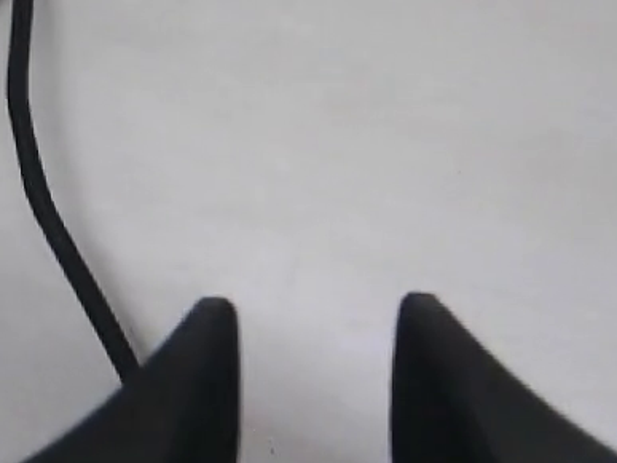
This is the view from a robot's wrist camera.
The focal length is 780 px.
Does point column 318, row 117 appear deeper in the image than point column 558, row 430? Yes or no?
Yes
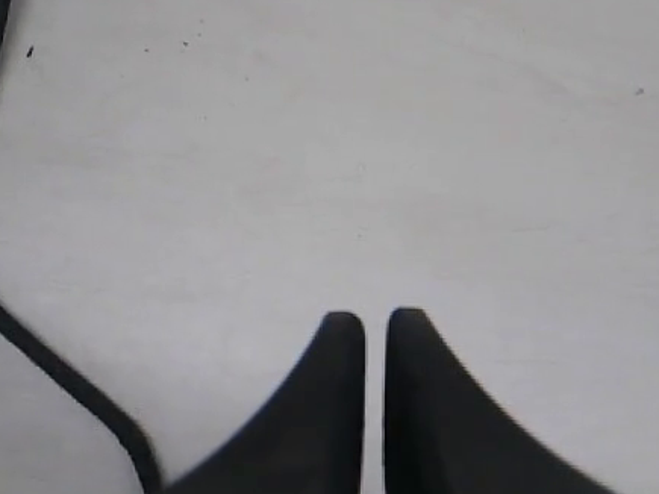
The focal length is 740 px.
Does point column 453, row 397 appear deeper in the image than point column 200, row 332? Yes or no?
No
